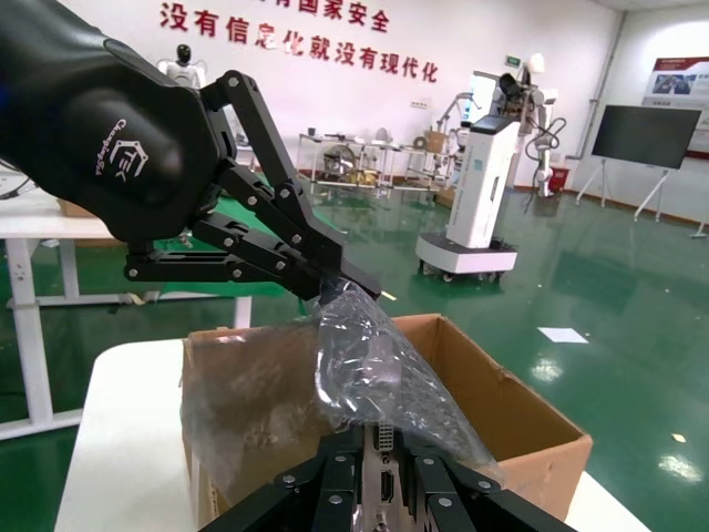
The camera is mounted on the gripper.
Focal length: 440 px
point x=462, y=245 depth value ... 10.4 feet.
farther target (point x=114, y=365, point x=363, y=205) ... Point x=363, y=205.
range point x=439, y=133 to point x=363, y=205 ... 4.9 feet.
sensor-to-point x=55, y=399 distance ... 5.2 feet.
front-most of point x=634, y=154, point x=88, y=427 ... Point x=88, y=427.
